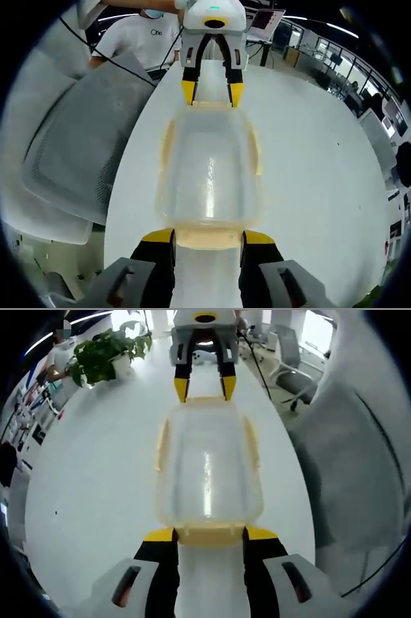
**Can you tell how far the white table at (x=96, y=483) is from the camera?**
The white table at (x=96, y=483) lies at roughly 20.4 centimeters from the camera.

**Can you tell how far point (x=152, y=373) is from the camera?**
Point (x=152, y=373) lies at roughly 40.5 centimeters from the camera.

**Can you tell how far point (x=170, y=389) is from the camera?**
Point (x=170, y=389) lies at roughly 33.3 centimeters from the camera.

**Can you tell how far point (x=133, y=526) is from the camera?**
Point (x=133, y=526) lies at roughly 17.3 centimeters from the camera.

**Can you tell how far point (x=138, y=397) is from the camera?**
Point (x=138, y=397) lies at roughly 32.6 centimeters from the camera.

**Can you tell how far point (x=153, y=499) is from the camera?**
Point (x=153, y=499) lies at roughly 19.4 centimeters from the camera.

